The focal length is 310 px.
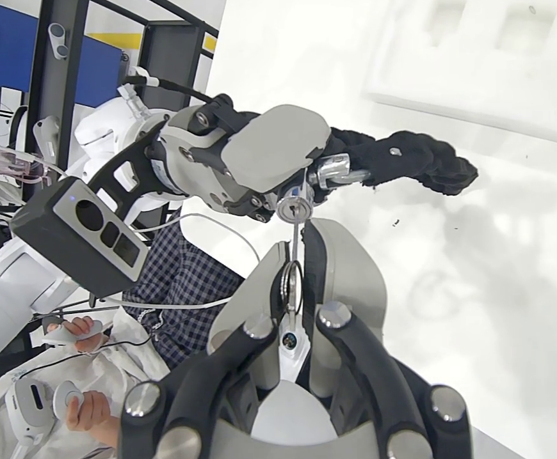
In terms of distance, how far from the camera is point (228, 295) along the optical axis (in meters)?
0.796

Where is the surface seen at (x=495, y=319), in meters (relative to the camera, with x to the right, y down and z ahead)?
(0.267, 0.113, 0.346)

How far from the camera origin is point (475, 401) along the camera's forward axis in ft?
1.174

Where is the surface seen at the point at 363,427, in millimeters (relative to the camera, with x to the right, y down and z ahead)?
(18, 42, 60)

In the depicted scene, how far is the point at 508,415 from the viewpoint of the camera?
0.333 m

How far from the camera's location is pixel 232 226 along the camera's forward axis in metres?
0.636

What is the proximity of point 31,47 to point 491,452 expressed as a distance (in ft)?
8.786

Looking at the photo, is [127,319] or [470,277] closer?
[470,277]

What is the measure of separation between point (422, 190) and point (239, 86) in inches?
16.17

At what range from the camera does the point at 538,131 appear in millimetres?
300

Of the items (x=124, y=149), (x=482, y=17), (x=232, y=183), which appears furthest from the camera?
(x=482, y=17)

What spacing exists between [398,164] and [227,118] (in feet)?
0.327

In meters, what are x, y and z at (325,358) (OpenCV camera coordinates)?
(0.013, 0.036, 0.084)

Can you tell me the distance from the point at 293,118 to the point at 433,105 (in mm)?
285

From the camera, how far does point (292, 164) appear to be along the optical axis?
153mm

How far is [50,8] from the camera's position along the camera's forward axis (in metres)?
0.932

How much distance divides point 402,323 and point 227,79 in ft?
1.833

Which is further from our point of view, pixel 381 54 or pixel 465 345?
pixel 381 54

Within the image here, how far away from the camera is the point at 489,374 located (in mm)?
349

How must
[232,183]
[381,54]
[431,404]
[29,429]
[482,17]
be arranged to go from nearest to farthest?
[431,404] < [232,183] < [482,17] < [381,54] < [29,429]

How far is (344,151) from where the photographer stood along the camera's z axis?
165 mm

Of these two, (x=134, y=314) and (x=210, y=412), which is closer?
(x=210, y=412)

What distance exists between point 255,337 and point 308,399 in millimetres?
476
